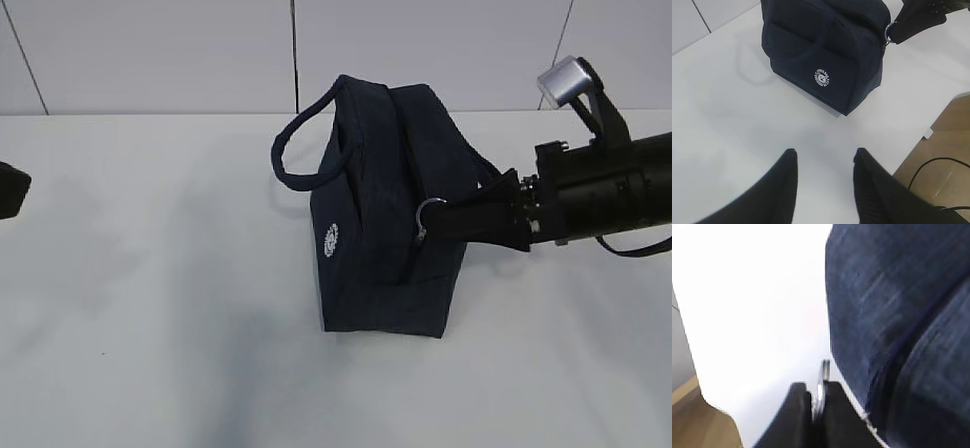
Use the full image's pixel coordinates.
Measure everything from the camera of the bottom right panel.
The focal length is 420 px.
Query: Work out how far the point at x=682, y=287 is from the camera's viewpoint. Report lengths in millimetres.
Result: approximately 612 mm
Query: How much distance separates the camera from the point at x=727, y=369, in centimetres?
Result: approximately 45.6 cm
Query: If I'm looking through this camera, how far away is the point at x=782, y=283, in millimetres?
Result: approximately 490 mm
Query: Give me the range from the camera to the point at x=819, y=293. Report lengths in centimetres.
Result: approximately 44.8 cm
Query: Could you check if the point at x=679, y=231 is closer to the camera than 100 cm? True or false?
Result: true
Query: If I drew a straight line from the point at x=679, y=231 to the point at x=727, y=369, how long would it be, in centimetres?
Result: approximately 37.3 cm
